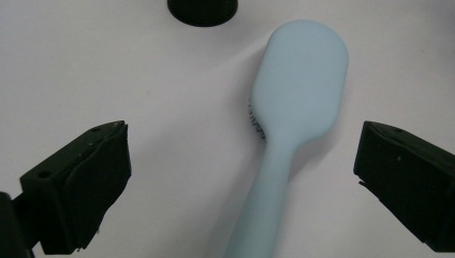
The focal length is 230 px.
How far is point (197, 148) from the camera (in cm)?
19.4
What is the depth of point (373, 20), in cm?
28.9
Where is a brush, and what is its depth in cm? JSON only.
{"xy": [298, 82], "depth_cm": 18.4}
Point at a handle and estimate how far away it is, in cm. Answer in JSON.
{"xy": [251, 241], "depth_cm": 14.0}
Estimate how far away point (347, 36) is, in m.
0.27
